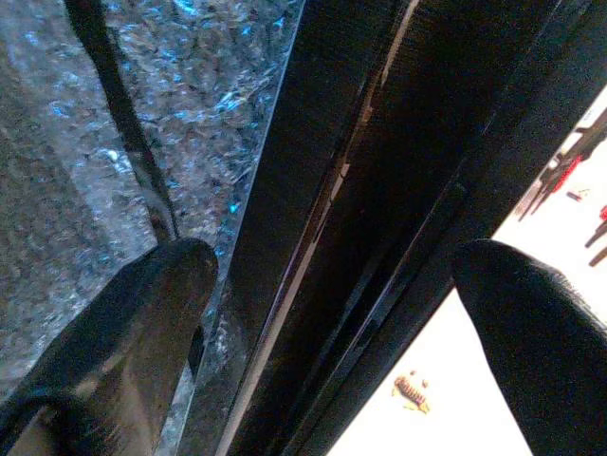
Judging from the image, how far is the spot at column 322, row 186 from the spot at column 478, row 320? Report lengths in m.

Just about 0.050 m.

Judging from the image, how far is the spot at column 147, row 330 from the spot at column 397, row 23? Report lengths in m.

Just about 0.079 m.

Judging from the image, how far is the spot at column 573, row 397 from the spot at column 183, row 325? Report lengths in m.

Just about 0.072 m.

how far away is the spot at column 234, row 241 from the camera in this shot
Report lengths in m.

Roughly 0.121 m from the viewpoint.

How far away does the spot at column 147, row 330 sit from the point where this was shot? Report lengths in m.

Approximately 0.062 m.

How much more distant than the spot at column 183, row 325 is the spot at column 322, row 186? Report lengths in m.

0.021 m behind.

